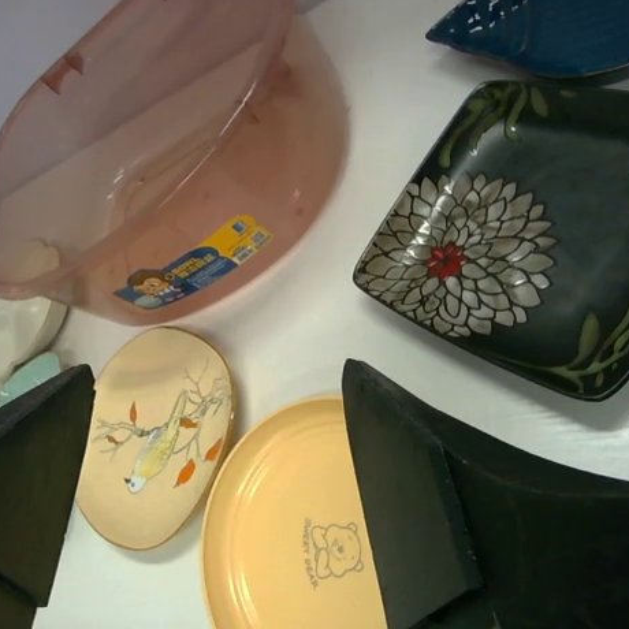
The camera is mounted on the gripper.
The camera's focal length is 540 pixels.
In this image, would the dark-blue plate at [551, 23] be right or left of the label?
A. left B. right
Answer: B. right
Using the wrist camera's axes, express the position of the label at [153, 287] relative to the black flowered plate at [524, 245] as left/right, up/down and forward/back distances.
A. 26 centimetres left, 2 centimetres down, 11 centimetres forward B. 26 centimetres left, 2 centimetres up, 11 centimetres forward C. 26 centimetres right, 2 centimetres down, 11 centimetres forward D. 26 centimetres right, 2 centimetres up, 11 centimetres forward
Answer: A. 26 centimetres left, 2 centimetres down, 11 centimetres forward
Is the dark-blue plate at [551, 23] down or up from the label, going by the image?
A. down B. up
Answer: B. up
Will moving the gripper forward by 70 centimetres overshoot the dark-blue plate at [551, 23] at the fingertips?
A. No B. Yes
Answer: B. Yes
